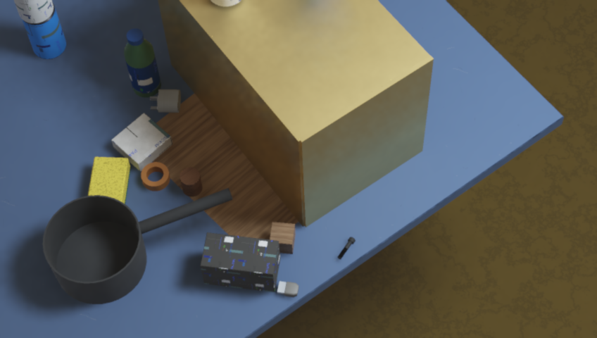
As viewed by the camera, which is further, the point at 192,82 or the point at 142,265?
the point at 192,82

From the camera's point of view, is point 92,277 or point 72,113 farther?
point 72,113

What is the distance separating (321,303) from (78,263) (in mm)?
1009

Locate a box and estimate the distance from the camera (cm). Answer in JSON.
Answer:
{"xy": [240, 262], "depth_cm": 212.5}

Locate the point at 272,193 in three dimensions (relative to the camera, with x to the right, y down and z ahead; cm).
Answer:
(-4.7, 4.5, 227.6)

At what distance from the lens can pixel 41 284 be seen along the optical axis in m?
2.199

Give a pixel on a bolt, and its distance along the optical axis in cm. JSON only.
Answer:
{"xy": [346, 247], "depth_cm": 220.7}

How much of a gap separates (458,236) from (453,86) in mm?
874

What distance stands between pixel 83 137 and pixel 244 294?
453 millimetres

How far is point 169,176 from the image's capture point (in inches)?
90.06

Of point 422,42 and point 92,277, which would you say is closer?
point 92,277

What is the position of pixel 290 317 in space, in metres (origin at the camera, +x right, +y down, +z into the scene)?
(-0.020, 0.371, 3.082)

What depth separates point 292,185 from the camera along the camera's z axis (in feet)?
7.054

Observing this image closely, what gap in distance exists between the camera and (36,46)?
240.1 centimetres

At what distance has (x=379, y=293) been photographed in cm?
310.9

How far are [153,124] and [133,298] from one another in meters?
0.343

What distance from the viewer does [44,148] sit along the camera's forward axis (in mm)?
2337

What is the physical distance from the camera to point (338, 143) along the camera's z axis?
206.3 centimetres

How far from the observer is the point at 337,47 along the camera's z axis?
2.066 metres
